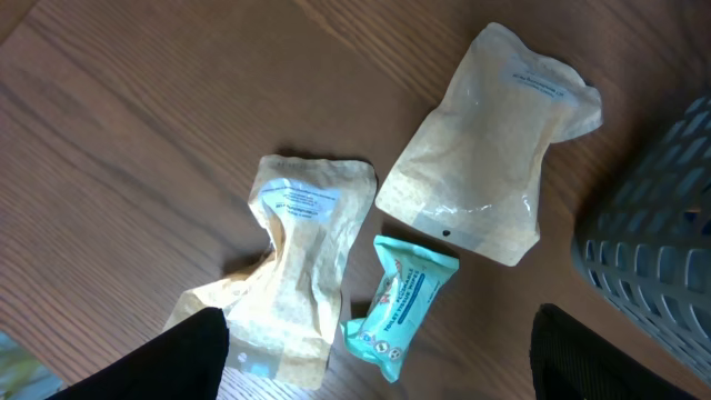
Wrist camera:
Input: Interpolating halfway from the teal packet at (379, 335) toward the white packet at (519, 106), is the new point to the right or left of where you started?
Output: Right
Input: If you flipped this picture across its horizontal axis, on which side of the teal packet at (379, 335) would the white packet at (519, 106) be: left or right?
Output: Right
